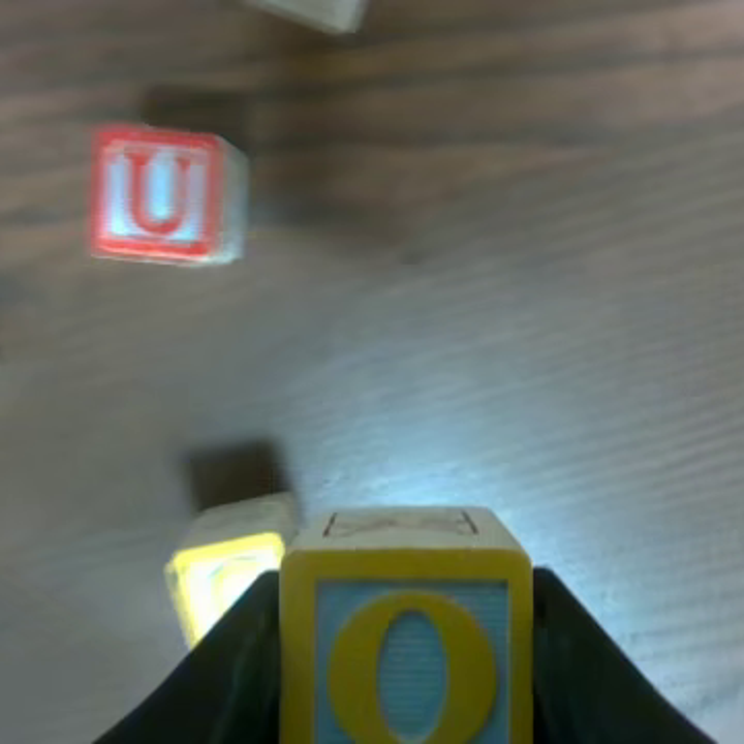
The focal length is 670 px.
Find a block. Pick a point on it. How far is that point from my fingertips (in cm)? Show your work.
Where the fingertips would meet: pixel (386, 610), depth ≈ 9.5 cm
Block: pixel (404, 579), depth ≈ 7.7 cm
Ahead = object depth - fingertip depth = 7.7 - 9.5 = -1.8 cm
Right of the fingertips ≈ 0.2 cm
Down from the fingertips ≈ -1.0 cm
Total distance = √(ahead² + right² + down²) = √((-1.8)² + 0.2² + (-1.0)²) = 2.1 cm
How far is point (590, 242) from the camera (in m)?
0.197
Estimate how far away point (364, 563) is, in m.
0.077
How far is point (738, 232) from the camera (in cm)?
19.7
